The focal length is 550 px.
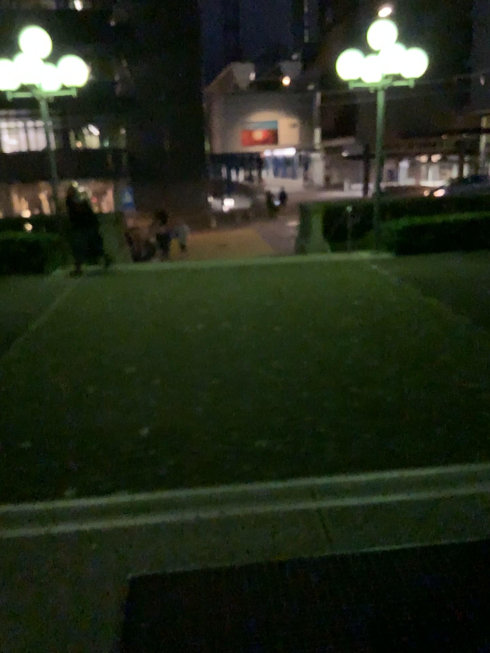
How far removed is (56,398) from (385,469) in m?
2.81

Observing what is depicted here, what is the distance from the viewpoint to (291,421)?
420 centimetres

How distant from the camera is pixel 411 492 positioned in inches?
101

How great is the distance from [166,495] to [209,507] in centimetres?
28

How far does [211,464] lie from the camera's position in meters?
3.63

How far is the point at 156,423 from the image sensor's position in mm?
4254

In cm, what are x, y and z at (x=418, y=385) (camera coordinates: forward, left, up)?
(472, -149, -56)

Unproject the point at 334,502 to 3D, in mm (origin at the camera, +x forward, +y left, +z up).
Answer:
(2514, -411, -832)

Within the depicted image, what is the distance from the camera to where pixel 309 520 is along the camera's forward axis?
238 centimetres

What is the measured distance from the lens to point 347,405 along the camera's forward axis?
441 centimetres

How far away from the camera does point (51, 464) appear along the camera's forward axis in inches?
145

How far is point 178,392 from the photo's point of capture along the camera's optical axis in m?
4.78

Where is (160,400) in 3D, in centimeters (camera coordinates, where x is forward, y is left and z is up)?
(465, 70, -68)

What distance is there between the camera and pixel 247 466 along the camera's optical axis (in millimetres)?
3572
